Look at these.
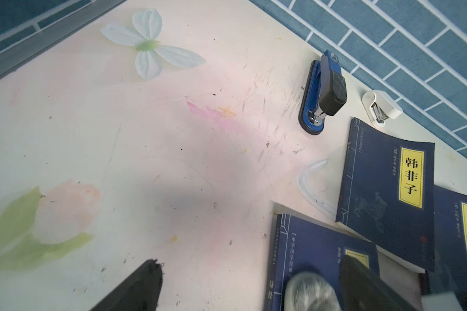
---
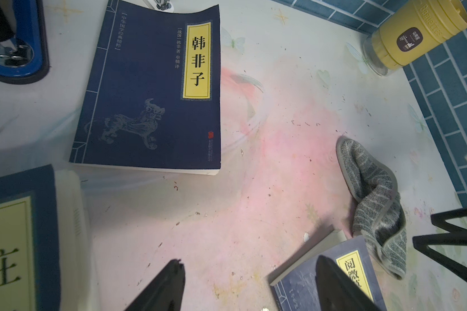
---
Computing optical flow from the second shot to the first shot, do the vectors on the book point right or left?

right

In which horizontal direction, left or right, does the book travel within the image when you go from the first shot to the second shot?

left

